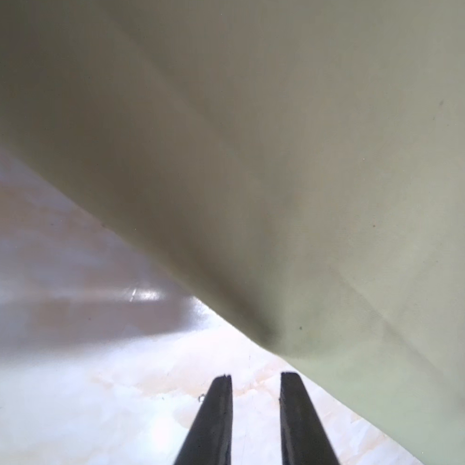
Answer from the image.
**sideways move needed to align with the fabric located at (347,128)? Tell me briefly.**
Something like 3.1 centimetres to the right.

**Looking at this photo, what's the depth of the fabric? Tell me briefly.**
About 9.8 centimetres.

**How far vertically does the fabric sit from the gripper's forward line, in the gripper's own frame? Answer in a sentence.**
Moving 6.7 centimetres up aligns it.

